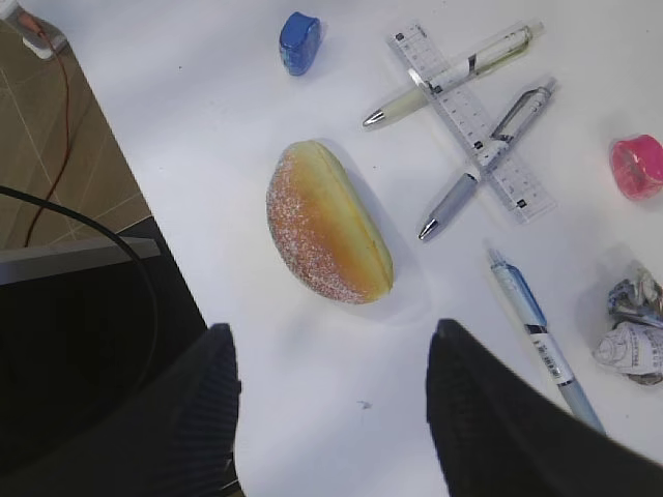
Question: width of the bread at column 325, row 235 less than 8 cm? Return a boolean.
Answer: true

Question: Must the blue-grey pen at column 510, row 279 go left or right to be in the horizontal centre of the picture?
Answer: left

Question: If the robot picked up the bread at column 325, row 235, would it need to carry it left or right to reach the blue-grey pen at column 510, row 279?
Answer: right

